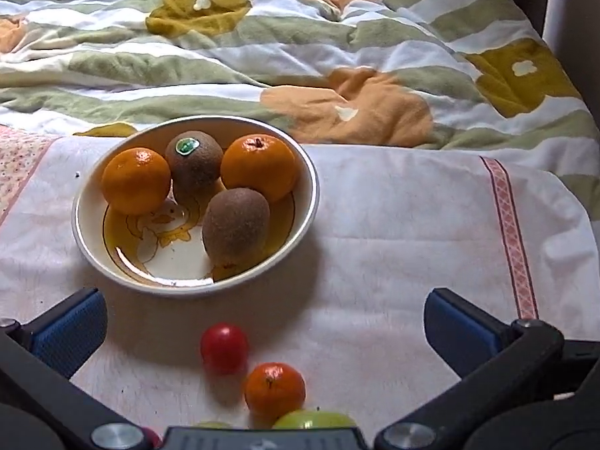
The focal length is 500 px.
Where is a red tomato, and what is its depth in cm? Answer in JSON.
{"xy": [222, 347], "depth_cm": 30.4}
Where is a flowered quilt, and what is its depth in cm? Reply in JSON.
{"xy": [415, 52], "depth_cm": 86.9}
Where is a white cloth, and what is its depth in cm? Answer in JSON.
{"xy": [407, 223], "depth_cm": 40.0}
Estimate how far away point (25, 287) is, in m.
0.373
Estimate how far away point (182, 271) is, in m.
0.372
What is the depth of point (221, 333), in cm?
31.0
